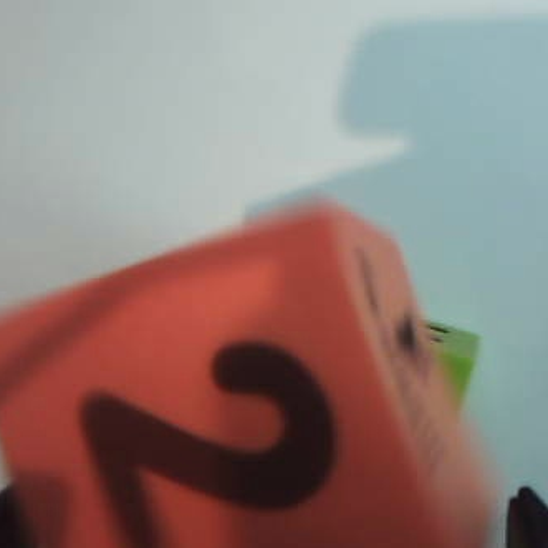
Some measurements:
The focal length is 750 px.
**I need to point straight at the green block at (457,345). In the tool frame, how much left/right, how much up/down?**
right by 0.034m, down by 0.038m

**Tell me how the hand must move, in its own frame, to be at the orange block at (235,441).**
left by 0.004m, up by 0.013m, forward by 0.001m

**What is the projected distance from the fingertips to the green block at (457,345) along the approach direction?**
approx. 0.077m

